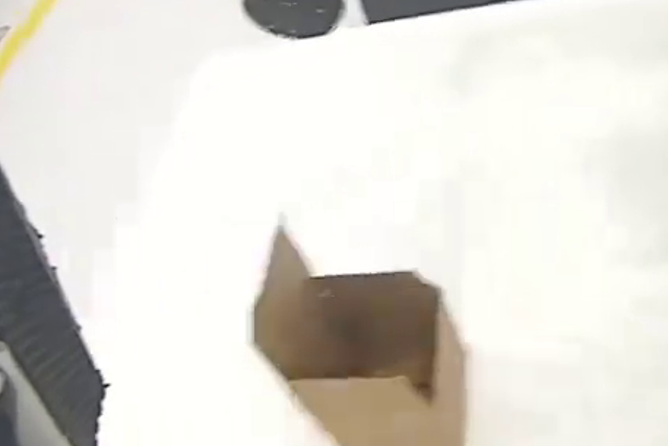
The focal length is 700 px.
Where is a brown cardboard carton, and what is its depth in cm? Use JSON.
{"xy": [372, 353], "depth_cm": 49.6}
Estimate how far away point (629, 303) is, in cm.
49.4
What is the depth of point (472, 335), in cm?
51.3
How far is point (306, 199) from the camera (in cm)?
65.0
